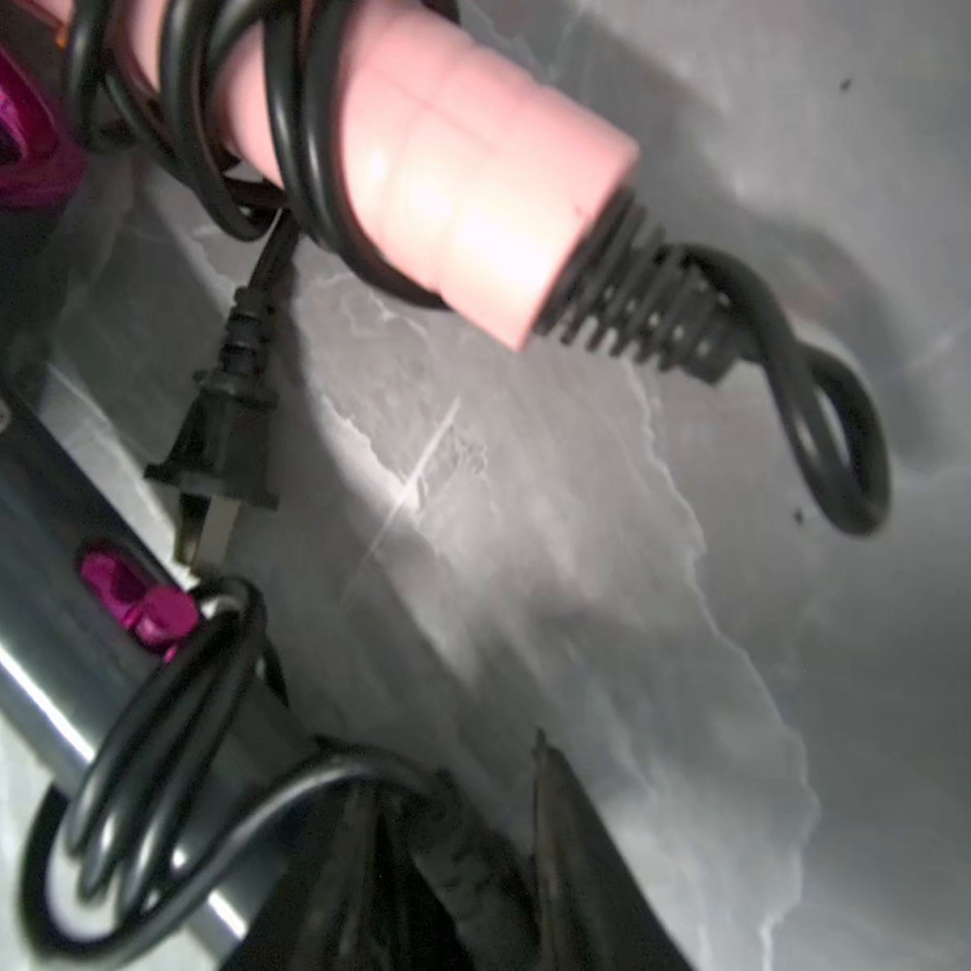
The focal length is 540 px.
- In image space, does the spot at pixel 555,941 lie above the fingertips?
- No.
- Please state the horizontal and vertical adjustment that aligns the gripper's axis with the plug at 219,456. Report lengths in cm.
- Go 4.3 cm to the left and 4.3 cm up.
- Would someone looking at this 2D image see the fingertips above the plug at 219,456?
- No.
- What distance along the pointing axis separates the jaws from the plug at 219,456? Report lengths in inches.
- 1.3 in along the approach axis.
